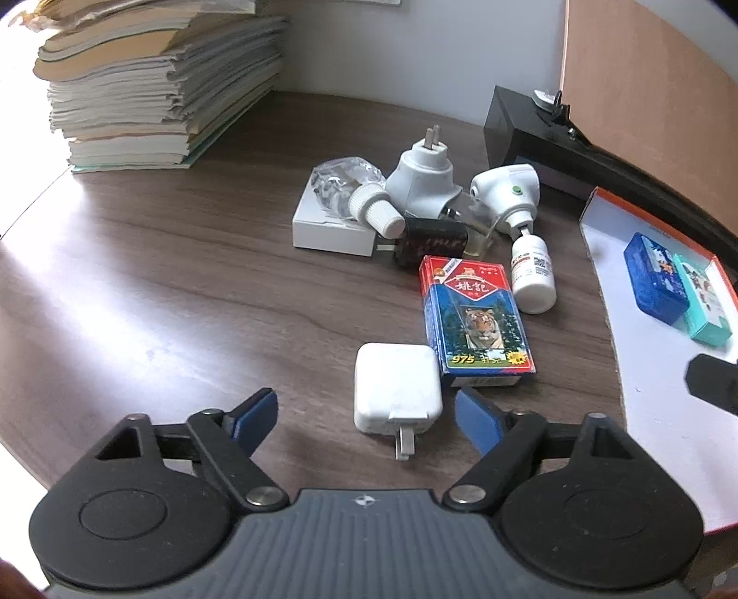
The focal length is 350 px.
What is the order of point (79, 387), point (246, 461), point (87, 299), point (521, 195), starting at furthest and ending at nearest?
point (521, 195) > point (87, 299) > point (79, 387) > point (246, 461)

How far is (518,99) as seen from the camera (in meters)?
0.352

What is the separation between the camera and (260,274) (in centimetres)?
22.6

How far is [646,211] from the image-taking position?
28.8 centimetres

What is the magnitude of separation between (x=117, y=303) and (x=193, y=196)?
0.420ft

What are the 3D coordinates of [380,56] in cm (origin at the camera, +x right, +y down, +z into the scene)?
(1.8, -38.6, 41.0)

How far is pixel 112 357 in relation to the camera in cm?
17.5

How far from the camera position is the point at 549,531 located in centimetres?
4.5

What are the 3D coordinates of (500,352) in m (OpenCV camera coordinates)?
(0.075, 0.022, 0.187)

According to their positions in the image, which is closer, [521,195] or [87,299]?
[87,299]

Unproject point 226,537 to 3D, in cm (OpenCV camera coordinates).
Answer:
(-2.5, 3.9, 4.7)

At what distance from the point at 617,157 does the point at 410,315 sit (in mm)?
300

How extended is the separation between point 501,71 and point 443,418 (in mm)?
486

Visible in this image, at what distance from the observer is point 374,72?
0.433m

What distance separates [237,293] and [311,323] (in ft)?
0.181

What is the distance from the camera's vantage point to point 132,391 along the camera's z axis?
165mm

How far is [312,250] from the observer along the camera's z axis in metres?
0.245

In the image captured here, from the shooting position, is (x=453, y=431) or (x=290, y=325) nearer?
(x=453, y=431)

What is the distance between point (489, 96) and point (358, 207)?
38.5cm

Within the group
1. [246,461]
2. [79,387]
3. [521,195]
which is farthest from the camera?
[521,195]

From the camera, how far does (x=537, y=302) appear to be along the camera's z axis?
0.221 meters

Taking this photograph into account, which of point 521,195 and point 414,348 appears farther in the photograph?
point 521,195

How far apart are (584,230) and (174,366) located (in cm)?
39.0
